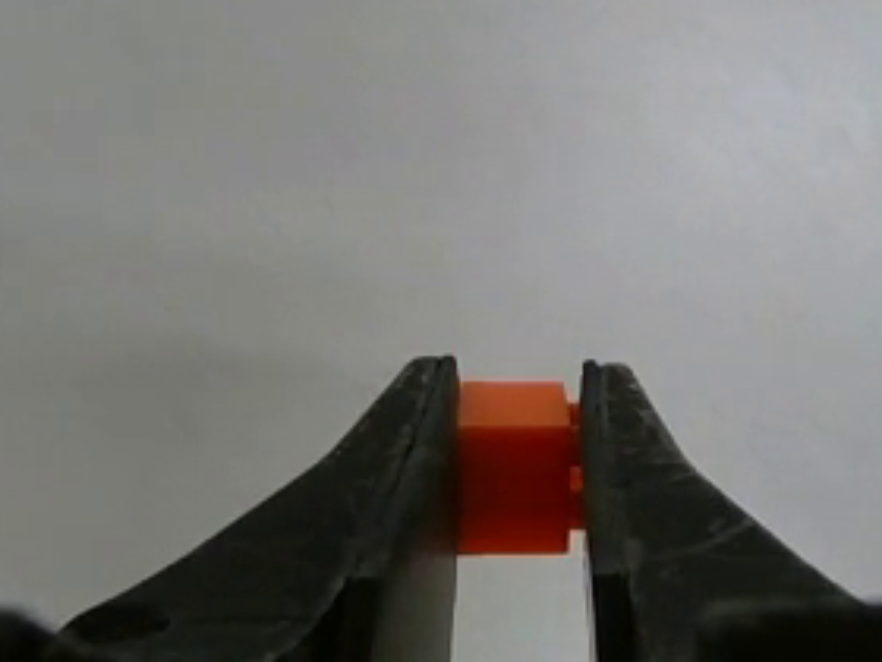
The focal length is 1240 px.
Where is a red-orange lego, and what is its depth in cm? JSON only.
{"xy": [518, 427], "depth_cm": 13.3}
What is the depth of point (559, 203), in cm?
26.4
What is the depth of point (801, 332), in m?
0.269
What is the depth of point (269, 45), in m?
0.258
